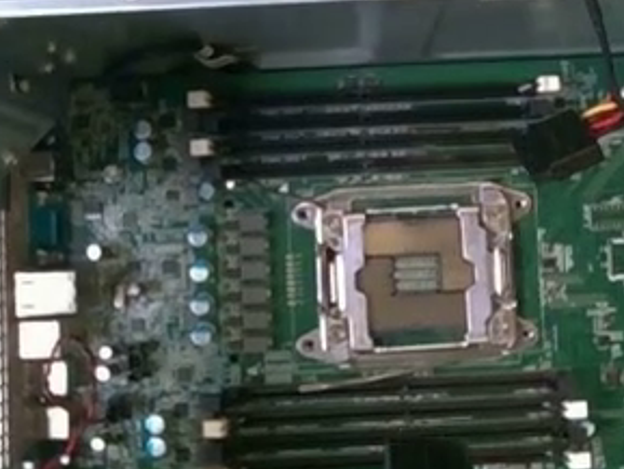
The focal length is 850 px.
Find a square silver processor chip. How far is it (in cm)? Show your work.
Pixel: (415, 258)
Edge pixels: (318, 280), (512, 273)
Span in the image = sqrt((512 - 318)^2 + (280 - 273)^2) = 194 px
Physical span: about 8.3 cm
Depth = focal length * physical span / span in the image = 850 * 8.3 / 194 = 36.4 cm
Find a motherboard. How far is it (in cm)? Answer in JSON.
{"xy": [324, 258], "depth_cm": 36.5}
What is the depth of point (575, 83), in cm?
37.6
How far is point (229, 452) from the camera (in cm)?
35.5
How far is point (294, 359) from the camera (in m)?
0.365
